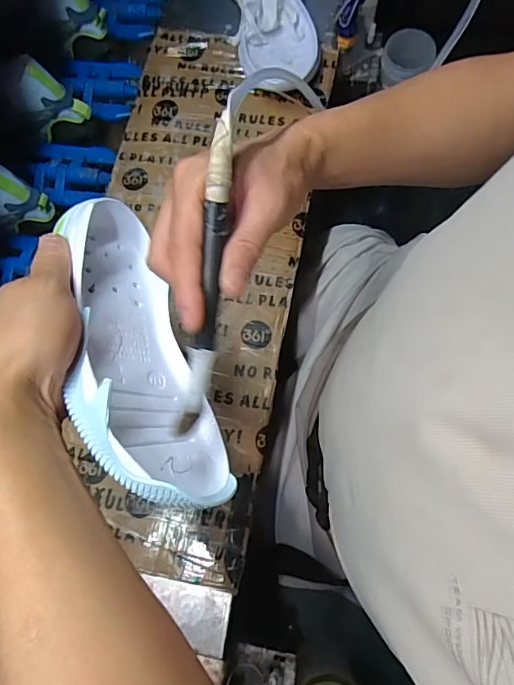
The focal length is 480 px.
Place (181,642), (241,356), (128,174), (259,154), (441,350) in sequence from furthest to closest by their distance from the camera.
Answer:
(128,174)
(241,356)
(259,154)
(181,642)
(441,350)

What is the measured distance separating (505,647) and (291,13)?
2.311ft

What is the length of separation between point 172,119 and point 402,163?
37.2cm

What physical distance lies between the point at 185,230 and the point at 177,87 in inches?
18.03

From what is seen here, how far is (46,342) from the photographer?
0.257m

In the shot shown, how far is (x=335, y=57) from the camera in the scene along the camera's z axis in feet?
2.080

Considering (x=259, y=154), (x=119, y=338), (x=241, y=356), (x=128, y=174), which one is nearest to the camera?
(x=259, y=154)

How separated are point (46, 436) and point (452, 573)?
0.669 ft

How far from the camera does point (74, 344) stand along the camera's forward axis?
275 millimetres

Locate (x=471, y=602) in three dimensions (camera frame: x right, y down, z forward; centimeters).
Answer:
(8.0, 9.7, 17.9)

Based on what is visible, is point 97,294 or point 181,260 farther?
point 97,294

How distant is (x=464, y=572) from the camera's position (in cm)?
18.2

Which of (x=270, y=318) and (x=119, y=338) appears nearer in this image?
(x=119, y=338)

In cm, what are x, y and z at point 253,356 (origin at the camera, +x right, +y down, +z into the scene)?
(-0.4, 1.6, 53.2)

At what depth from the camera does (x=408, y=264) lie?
0.300 m

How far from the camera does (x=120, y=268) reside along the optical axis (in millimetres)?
368

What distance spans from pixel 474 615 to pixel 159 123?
24.29 inches

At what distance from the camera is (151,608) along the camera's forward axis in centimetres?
23.6

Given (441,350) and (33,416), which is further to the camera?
(33,416)

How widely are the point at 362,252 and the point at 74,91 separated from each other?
1.534 feet

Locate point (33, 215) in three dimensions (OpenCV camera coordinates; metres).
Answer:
(-0.278, -0.159, 0.597)

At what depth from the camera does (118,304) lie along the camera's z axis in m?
0.343

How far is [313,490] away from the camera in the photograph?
42.5 cm
